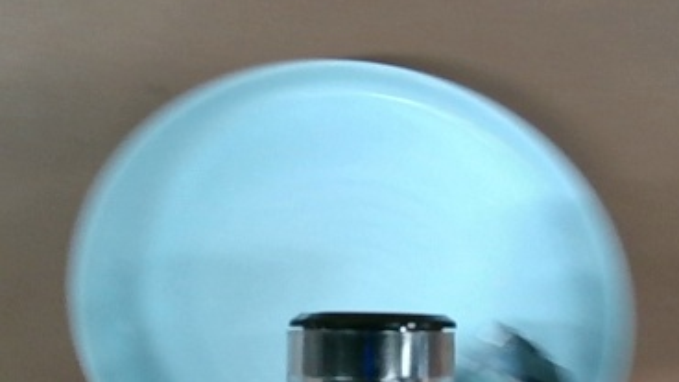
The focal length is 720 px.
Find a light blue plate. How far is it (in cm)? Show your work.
Location: (290, 191)
Edges: (69, 296), (630, 296)
Size in the image = 630 − 69 = 561 px
True size ≈ 18.6 cm
Distance from the camera = focal length × true size ÷ size in the image = 720 × 18.6 ÷ 561 = 23.9 cm
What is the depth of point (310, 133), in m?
0.228
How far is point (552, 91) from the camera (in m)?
0.224
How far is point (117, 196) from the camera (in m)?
0.229
